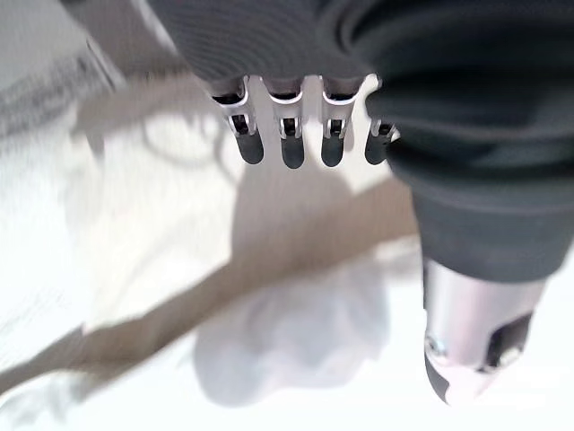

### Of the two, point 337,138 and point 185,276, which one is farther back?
point 185,276

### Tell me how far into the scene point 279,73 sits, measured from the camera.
7.8 cm

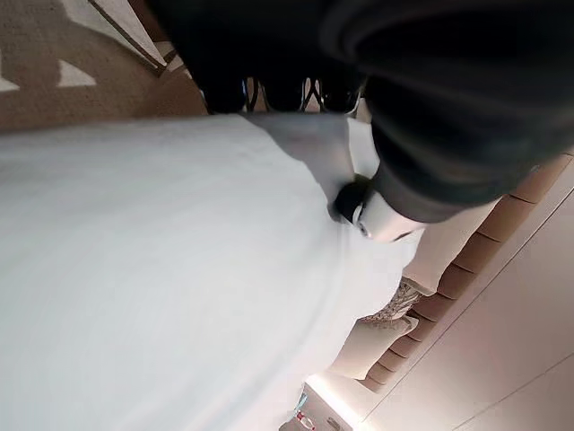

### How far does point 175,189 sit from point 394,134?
7.6 cm

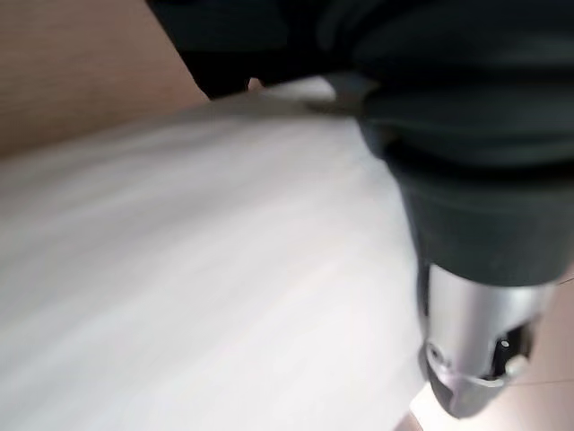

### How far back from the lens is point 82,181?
8.2 cm

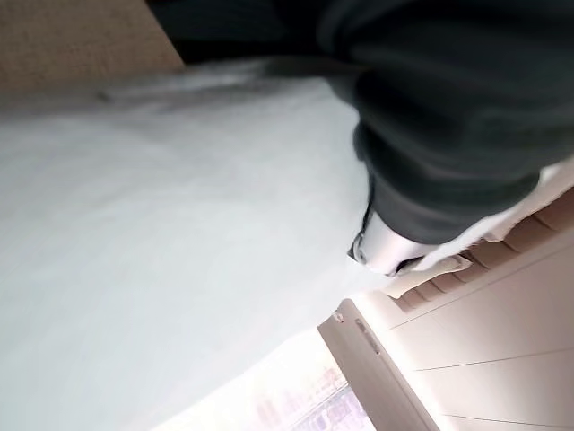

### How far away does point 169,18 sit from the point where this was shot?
13.3 cm

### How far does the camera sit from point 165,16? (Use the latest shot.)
13.3 cm

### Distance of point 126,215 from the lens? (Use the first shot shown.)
30.5 cm

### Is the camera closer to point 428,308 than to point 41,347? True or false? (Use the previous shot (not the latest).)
false

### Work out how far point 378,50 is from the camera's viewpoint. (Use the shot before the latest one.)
7.2 cm

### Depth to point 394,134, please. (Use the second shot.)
7.3 cm

